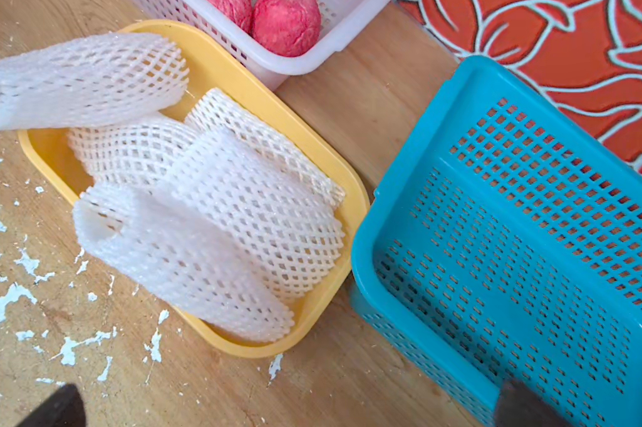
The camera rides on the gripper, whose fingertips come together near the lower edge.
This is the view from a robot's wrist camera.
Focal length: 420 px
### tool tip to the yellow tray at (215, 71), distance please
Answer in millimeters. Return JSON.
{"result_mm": 303}

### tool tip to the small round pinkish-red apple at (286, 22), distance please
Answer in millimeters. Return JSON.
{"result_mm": 345}

